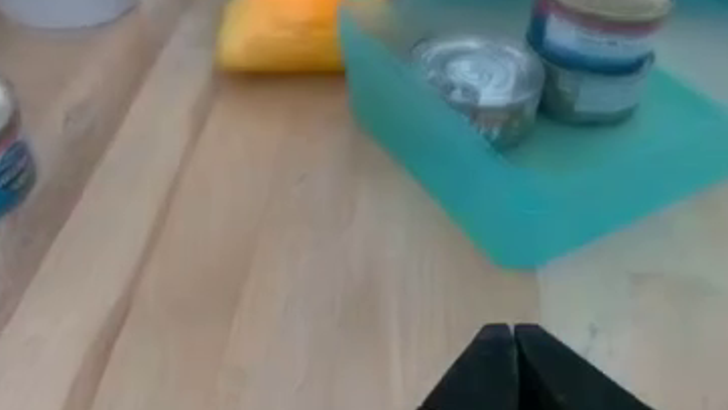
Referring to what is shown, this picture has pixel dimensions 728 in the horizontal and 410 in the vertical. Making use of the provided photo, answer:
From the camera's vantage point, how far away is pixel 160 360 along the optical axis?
28.2cm

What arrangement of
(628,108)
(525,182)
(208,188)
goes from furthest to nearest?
(628,108), (208,188), (525,182)

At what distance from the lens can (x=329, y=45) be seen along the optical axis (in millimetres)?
422

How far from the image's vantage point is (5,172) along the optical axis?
0.334 m

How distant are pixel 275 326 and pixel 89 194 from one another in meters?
0.131

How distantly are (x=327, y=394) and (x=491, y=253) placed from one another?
0.364 ft

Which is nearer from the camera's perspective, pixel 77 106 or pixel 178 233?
pixel 178 233

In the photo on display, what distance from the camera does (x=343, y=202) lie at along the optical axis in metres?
0.356

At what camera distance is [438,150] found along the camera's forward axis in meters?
0.333

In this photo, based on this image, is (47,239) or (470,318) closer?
(470,318)

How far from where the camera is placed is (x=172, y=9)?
50.8 cm

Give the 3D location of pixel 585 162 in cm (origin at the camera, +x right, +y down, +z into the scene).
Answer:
(13.4, -2.6, 38.3)

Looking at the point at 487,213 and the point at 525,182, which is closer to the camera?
the point at 525,182

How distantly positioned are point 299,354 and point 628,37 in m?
0.257

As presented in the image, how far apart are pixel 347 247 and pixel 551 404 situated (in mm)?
260

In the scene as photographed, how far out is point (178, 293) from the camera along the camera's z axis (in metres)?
0.309

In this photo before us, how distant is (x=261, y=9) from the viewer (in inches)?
16.31

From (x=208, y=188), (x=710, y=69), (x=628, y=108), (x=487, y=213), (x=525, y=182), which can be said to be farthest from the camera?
(x=710, y=69)

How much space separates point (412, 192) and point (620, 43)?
0.150 m

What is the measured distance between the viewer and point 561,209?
294mm

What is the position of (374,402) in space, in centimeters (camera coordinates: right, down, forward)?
(0.5, 8.1, 26.6)

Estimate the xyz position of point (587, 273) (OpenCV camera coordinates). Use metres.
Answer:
(0.113, 0.035, 0.319)

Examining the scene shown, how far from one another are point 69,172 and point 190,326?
12.9 centimetres
